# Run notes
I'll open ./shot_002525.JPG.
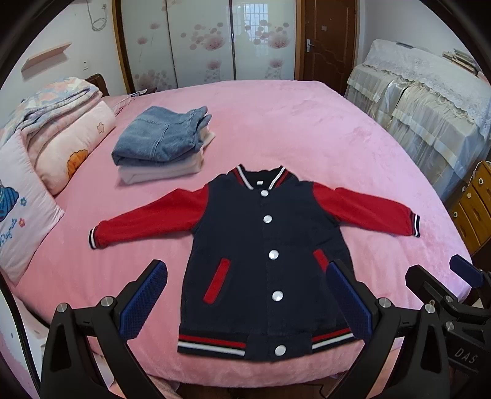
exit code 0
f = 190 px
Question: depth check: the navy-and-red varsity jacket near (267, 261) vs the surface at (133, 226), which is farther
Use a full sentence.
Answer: Depth comparison of the navy-and-red varsity jacket near (267, 261) and the surface at (133, 226): the farther is the surface at (133, 226).

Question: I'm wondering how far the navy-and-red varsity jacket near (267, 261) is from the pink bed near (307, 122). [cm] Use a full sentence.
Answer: The real-world distance between the pink bed near (307, 122) and the navy-and-red varsity jacket near (267, 261) is approximately 61.7 cm.

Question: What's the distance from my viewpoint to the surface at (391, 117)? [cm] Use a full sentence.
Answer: Measured from the camera, the surface at (391, 117) is 96.6 cm away.

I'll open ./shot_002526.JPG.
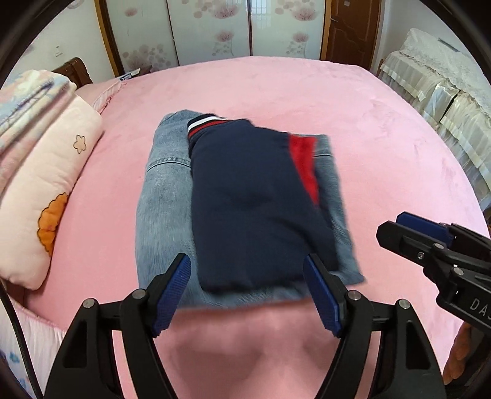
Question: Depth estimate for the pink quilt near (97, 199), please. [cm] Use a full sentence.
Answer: Seen from the camera, the pink quilt near (97, 199) lies at a depth of 36.0 cm.

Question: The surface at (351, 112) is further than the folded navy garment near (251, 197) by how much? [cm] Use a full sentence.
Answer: The offset in depth of the surface at (351, 112) relative to the folded navy garment near (251, 197) is 33.8 cm.

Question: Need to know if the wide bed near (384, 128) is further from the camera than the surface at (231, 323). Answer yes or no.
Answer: Yes.

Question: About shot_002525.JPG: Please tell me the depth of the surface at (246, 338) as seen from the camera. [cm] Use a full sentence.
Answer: From where the picture was taken, the surface at (246, 338) is about 23.1 cm away.

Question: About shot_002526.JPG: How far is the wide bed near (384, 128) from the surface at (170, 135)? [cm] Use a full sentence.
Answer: The estimated distance from the surface at (170, 135) to the wide bed near (384, 128) is 64.1 cm.

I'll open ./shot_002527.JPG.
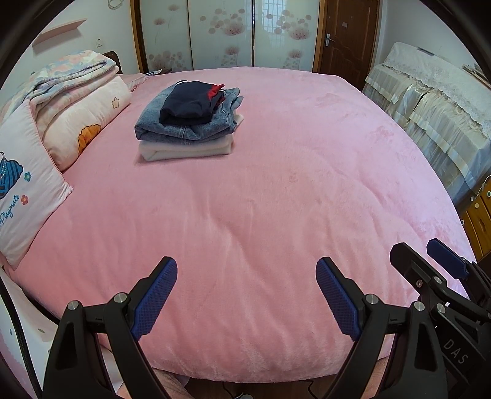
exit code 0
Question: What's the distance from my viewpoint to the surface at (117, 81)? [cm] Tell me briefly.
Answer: The surface at (117, 81) is at a depth of 65.0 cm.

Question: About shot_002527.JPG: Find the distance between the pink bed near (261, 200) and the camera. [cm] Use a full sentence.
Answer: The pink bed near (261, 200) has a depth from the camera of 37.2 cm.

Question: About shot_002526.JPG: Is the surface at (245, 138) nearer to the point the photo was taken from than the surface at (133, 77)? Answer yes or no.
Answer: Yes.

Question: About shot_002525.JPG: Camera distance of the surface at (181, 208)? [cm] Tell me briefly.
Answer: The surface at (181, 208) sits 40.5 cm from the camera.

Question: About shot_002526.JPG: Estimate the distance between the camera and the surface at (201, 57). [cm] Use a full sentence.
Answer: The z-distance from the camera to the surface at (201, 57) is 130.4 cm.

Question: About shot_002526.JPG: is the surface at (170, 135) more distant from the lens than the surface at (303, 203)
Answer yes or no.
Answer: Yes.

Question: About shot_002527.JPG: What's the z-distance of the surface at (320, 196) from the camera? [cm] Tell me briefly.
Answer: The surface at (320, 196) is at a depth of 37.7 cm.

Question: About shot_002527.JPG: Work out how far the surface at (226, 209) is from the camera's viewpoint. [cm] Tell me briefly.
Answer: The depth of the surface at (226, 209) is 35.9 cm.

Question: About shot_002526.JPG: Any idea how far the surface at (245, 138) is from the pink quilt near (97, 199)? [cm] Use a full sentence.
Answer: Taking depth into account, the surface at (245, 138) and the pink quilt near (97, 199) are 40.0 cm apart.

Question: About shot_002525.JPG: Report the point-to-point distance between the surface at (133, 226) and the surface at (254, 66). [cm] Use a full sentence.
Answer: In the real scene, the surface at (133, 226) and the surface at (254, 66) are separated by 213.7 cm, point to point.

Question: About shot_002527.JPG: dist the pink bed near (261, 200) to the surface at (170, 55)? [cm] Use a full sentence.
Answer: In the real scene, the pink bed near (261, 200) and the surface at (170, 55) are separated by 231.2 cm, point to point.

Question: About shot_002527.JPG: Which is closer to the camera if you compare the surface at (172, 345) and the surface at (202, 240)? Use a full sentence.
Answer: Between the surface at (172, 345) and the surface at (202, 240), the one more in the foreground is the surface at (172, 345).

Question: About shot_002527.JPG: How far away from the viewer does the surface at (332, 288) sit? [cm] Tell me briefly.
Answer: The surface at (332, 288) sits 8.4 cm from the camera.

